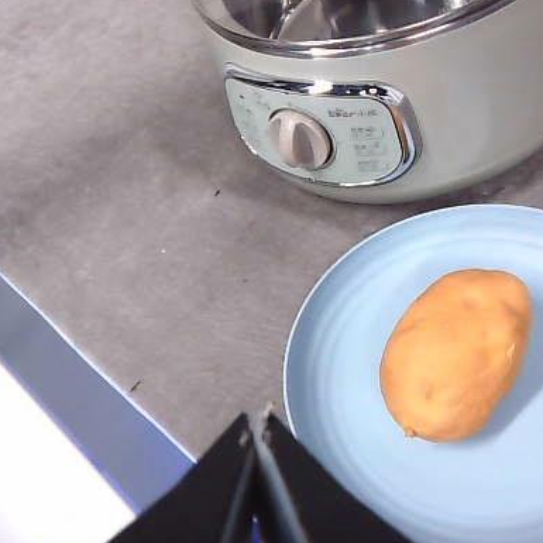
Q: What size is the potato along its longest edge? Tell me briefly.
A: My estimate is 9 cm.
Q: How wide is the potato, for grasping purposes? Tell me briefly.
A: About 6 cm across.
